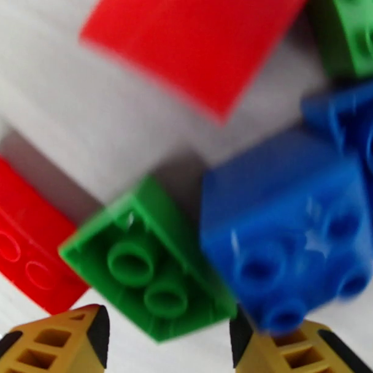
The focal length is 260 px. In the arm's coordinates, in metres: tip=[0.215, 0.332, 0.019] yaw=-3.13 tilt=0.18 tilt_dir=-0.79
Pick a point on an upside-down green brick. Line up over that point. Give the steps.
Upside-down green brick: at (148, 270)
Spot straight below the gripper: (179, 317)
Offset right in the picture: about -0.008 m
Offset up in the picture: about 0.033 m
Picture right, in the arm's axes = (cos(yaw), sin(yaw)) = (cos(-3.13), sin(-3.13)) = (-1.000, -0.012)
Picture up, in the arm's axes = (-sin(yaw), cos(yaw)) = (0.012, -1.000)
Move = offset right * picture right + offset up * picture up = -0.008 * (-1.000, -0.012) + 0.033 * (0.012, -1.000) = (0.008, -0.033) m
Goal = tip + move = (0.215, 0.332) + (0.008, -0.033) = (0.223, 0.299) m
Distance to move = sqrt(0.008^2 + (-0.033)^2) = 0.034 m
Lined up already (within 0.02 m)? 0.034 >= 0.02, so no
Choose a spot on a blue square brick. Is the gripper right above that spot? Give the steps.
Blue square brick: at (286, 245)
Spot straight below the gripper: (179, 317)
Offset right in the picture: about 0.021 m
Offset up in the picture: about 0.055 m
Picture right, in the arm's axes = (cos(yaw), sin(yaw)) = (cos(-3.13), sin(-3.13)) = (-1.000, -0.012)
Picture up, in the arm's axes = (-sin(yaw), cos(yaw)) = (0.012, -1.000)
Move = offset right * picture right + offset up * picture up = 0.021 * (-1.000, -0.012) + 0.055 * (0.012, -1.000) = (-0.020, -0.055) m
Goal = tip + move = (0.215, 0.332) + (-0.020, -0.055) = (0.195, 0.277) m
Distance to move = sqrt((-0.020)^2 + (-0.055)^2) = 0.059 m
Lined up (within 0.02 m)? 0.059 >= 0.02, so no
